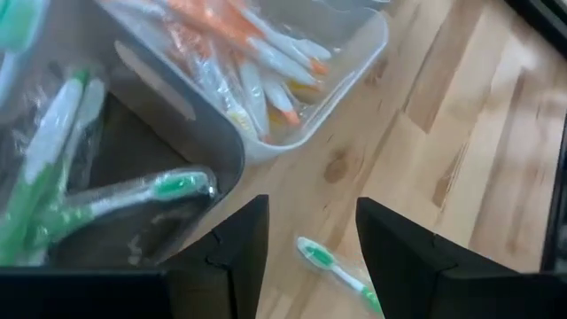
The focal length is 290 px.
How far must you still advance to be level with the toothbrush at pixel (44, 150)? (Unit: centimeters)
5.0 cm
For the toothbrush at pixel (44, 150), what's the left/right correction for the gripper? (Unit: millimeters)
141 mm left
